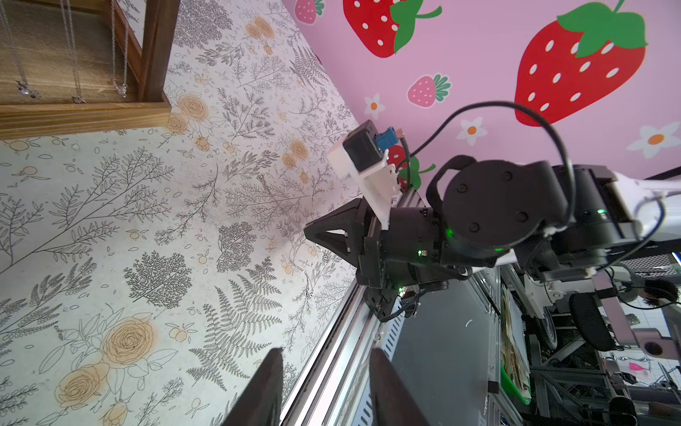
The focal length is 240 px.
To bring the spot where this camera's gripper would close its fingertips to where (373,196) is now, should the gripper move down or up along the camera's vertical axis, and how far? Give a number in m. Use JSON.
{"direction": "up", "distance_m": 0.073}

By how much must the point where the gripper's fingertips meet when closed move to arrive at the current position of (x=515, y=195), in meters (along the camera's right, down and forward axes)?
(0.130, -0.067, 0.073)

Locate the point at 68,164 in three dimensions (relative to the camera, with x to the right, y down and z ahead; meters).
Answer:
(-0.267, -0.054, 0.241)

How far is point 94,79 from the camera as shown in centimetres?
27.4

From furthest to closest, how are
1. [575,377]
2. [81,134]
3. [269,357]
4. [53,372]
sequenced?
[575,377] > [81,134] > [53,372] > [269,357]

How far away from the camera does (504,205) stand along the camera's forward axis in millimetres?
170

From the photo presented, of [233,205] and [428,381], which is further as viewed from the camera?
[428,381]

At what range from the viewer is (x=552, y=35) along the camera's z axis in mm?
421

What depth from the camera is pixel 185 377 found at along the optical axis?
0.254m

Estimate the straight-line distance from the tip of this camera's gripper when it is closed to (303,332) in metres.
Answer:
0.286

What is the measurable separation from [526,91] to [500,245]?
488 mm

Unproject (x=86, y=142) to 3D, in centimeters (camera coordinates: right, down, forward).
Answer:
(-26.3, -7.9, 25.5)

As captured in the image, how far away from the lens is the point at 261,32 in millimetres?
487

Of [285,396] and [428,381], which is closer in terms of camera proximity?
[285,396]

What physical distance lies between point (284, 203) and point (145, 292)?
212 mm

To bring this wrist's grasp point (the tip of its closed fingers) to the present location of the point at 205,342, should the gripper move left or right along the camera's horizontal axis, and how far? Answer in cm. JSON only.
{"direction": "left", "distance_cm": 14.5}

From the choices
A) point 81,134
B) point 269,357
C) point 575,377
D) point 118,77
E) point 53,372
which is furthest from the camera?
point 575,377

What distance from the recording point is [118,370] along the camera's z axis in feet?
0.731

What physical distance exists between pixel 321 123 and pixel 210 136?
0.248 m

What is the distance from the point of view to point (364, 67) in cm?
59.5

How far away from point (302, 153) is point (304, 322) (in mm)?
280

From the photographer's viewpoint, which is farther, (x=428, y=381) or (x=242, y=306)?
(x=428, y=381)

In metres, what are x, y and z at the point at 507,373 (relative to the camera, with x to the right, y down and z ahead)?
(0.565, 0.457, 0.765)

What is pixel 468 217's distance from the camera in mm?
178

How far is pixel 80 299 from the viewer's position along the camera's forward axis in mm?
220

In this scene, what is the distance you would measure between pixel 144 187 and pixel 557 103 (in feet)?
2.327
